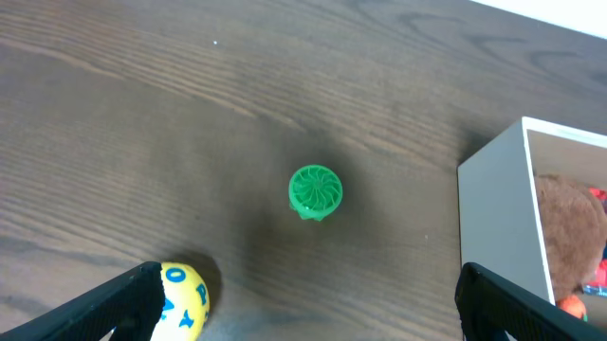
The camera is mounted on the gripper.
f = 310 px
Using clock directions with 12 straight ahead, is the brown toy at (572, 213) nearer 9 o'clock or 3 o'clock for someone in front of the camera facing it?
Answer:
9 o'clock
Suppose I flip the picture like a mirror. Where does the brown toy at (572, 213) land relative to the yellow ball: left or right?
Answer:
left
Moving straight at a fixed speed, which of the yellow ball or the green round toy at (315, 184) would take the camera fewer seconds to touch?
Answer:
the yellow ball
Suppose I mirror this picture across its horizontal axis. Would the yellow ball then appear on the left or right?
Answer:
left
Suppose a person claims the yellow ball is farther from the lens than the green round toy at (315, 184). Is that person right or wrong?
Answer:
wrong
